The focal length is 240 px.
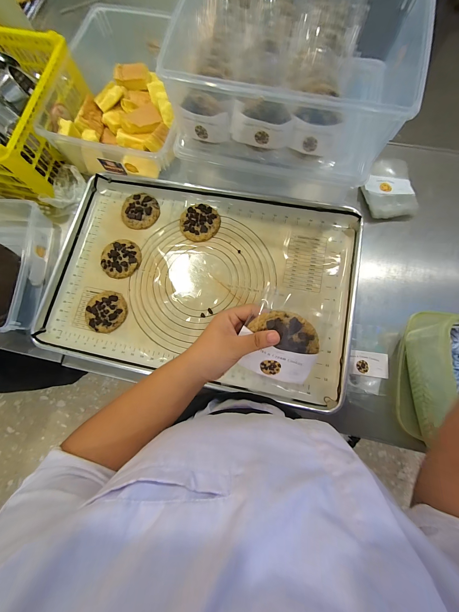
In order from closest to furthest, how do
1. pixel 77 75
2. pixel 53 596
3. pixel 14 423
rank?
1. pixel 53 596
2. pixel 77 75
3. pixel 14 423

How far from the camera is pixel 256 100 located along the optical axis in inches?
13.63

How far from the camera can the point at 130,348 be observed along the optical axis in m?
0.47

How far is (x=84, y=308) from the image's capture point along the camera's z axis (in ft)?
1.61

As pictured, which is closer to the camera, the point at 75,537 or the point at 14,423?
the point at 75,537

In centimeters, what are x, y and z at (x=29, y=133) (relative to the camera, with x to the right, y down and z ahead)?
(-40.0, -34.6, 47.7)

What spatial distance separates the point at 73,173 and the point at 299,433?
0.67 m

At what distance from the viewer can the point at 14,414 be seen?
3.747 feet

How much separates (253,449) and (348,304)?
33.5cm

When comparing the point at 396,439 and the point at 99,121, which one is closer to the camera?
the point at 396,439

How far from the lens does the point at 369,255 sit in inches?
20.63

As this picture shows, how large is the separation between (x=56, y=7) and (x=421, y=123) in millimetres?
1299

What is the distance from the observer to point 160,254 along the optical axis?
510mm

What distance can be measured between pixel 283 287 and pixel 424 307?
0.969 feet

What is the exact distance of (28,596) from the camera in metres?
0.12

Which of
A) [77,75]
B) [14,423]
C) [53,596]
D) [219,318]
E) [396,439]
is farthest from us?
[14,423]

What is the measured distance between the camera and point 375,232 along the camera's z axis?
52.8cm

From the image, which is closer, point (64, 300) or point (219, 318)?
point (219, 318)

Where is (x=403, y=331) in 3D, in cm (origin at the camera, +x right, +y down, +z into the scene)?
(35.5, 5.2, 48.6)

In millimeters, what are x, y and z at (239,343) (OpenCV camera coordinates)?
(10, 39, 246)

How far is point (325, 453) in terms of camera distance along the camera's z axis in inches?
8.33

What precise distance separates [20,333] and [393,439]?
0.79 metres

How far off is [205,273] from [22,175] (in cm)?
42.8
